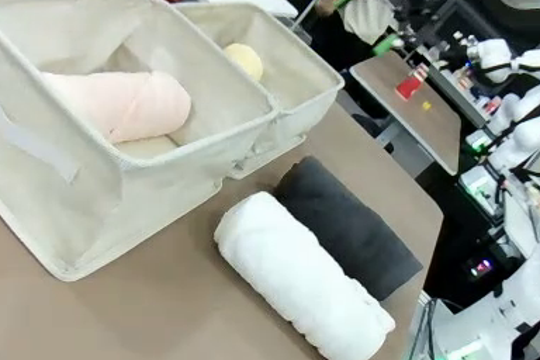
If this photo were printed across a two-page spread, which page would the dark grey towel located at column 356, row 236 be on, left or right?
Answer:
Right
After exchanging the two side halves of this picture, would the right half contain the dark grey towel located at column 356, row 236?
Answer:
No
